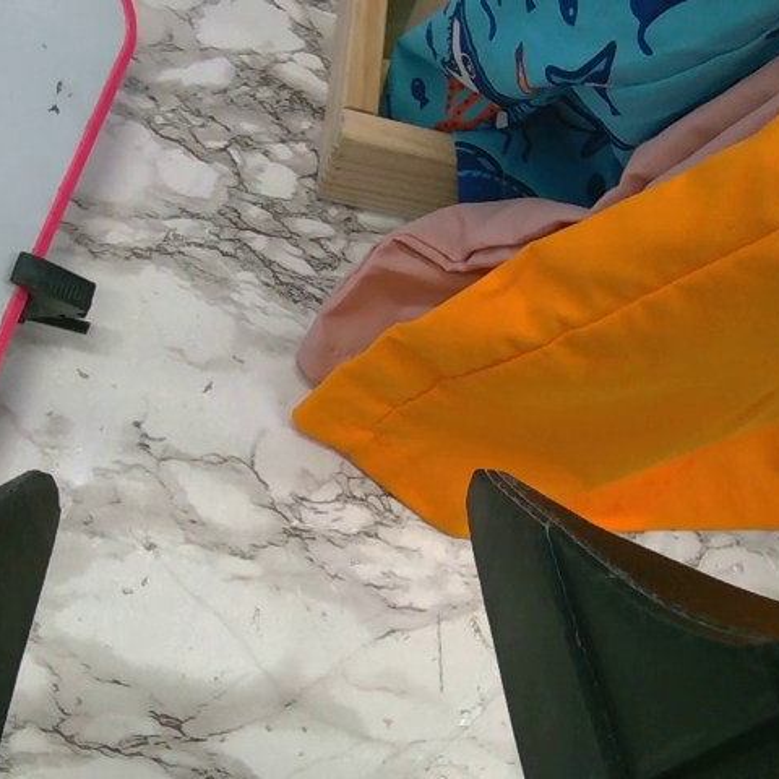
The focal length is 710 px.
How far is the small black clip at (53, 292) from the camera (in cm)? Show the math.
Real span ≈ 2.7 cm
Opposite edges: (20, 286), (92, 300)
Span in pixels = sqrt((92 - 20)^2 + (300 - 286)^2) = 73 px
Depth = focal length * real span / span in pixels = 710 * 2.7 / 73 = 26.3 cm
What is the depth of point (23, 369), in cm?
30.8
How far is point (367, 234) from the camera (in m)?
0.363
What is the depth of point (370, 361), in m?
0.271
